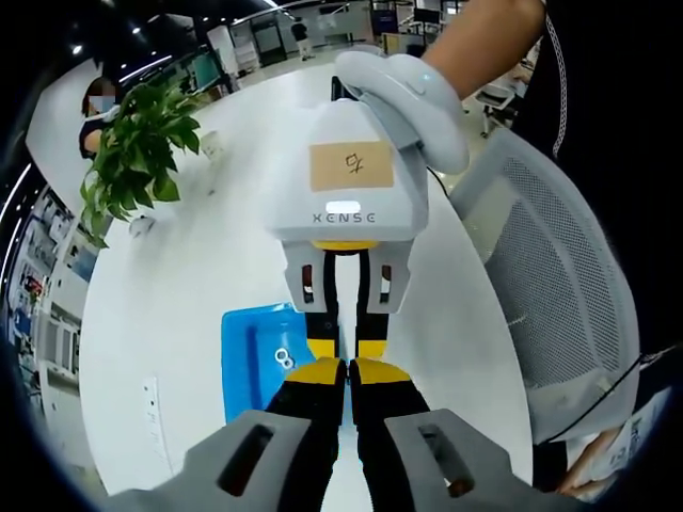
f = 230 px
Estimate how far from the lens the spot at (327,169) is. (in centimeters) Round it. Answer: 7 cm
Estimate how far from the lens the spot at (429,235) is. (in centimeters) Round it. Answer: 32 cm
Estimate how far from the lens the spot at (365,380) is. (in centimeters) Round it. Answer: 8 cm
Estimate how far from the lens the spot at (235,96) is. (in centimeters) Round it. Answer: 100 cm
Estimate how far from the lens the spot at (258,346) is. (in centimeters) Round it. Answer: 27 cm
